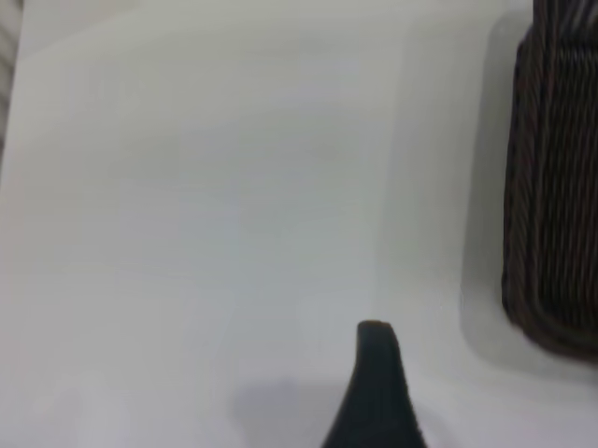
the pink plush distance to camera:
Can't see any pink plush
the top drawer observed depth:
No top drawer in view
